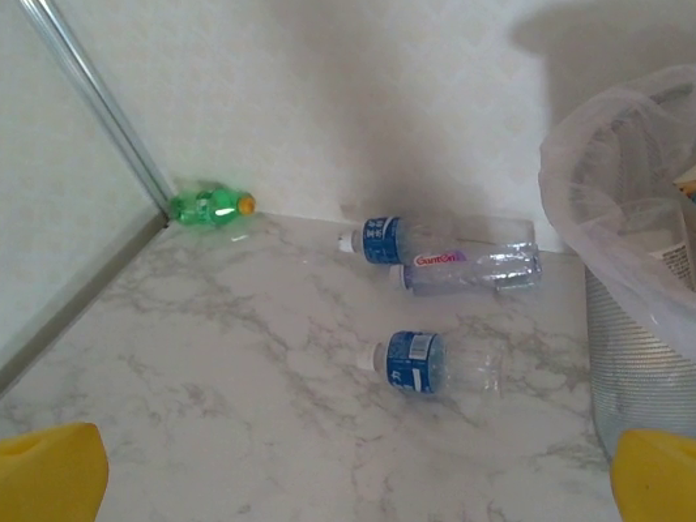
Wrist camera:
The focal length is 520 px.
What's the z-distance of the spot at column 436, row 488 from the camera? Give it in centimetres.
49.2
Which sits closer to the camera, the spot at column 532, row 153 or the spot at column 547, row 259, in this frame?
spot at column 532, row 153
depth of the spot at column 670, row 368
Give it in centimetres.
29.7
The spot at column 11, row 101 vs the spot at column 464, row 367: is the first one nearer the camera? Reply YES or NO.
NO.
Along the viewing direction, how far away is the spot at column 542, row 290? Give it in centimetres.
62.1
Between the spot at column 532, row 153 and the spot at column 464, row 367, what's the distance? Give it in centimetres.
25.1
